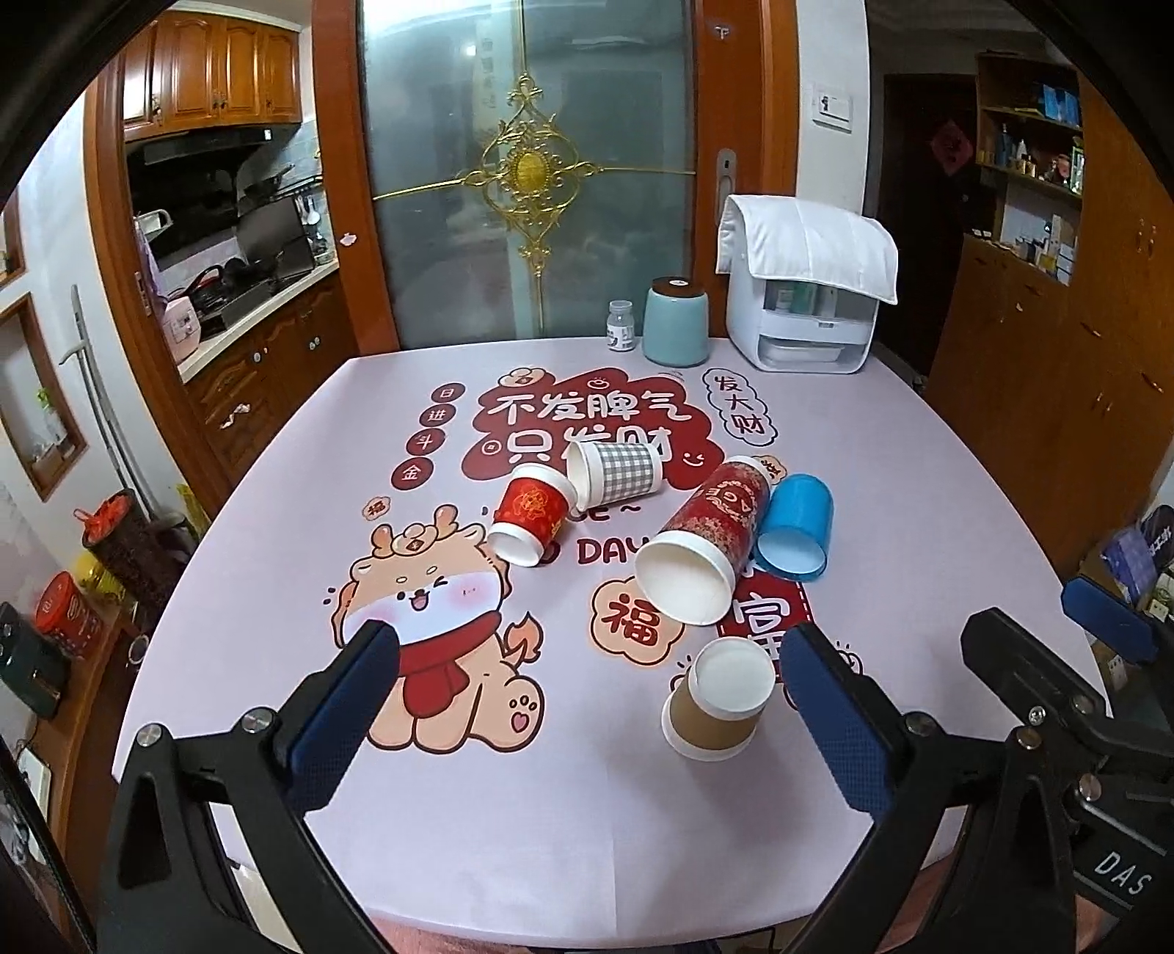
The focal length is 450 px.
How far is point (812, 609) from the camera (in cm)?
37.4
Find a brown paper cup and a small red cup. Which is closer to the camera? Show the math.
Brown paper cup: at (715, 707), depth ≈ 23.9 cm
Small red cup: at (540, 498), depth ≈ 41.1 cm
Comparison: 23.9 < 41.1
Answer: brown paper cup
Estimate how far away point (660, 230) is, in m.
0.74
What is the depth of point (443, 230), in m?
0.72
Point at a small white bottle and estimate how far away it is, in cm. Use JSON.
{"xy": [621, 323], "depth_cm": 74.6}
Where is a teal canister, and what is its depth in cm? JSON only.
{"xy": [674, 310], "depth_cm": 66.2}
